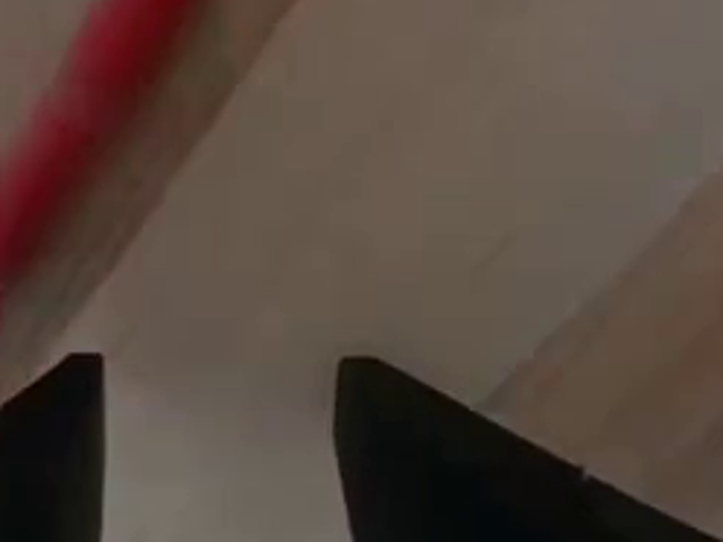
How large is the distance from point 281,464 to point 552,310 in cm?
3.6

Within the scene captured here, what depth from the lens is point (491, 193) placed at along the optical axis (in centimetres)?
10.5

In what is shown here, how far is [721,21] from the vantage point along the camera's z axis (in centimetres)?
10.0

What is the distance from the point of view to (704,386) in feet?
0.371

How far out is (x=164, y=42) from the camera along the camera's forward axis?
9.8 cm

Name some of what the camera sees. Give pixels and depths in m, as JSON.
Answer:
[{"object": "red crayon", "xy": [13, 222], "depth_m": 0.103}]

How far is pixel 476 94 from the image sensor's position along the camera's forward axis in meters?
0.102

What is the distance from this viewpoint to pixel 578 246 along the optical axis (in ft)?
0.353

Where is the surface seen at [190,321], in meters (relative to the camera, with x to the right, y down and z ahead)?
(-0.020, 0.006, 0.110)

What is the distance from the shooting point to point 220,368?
112mm

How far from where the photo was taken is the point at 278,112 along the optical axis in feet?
0.335

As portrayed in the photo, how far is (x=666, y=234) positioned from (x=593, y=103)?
1.6 centimetres

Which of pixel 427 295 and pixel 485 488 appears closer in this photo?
pixel 485 488

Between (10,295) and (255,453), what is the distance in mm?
35

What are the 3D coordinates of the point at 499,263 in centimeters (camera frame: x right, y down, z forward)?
(1.4, -0.1, 10.8)

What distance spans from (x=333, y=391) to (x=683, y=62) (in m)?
0.050

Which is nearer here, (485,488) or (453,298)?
(485,488)

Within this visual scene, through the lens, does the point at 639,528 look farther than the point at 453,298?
No
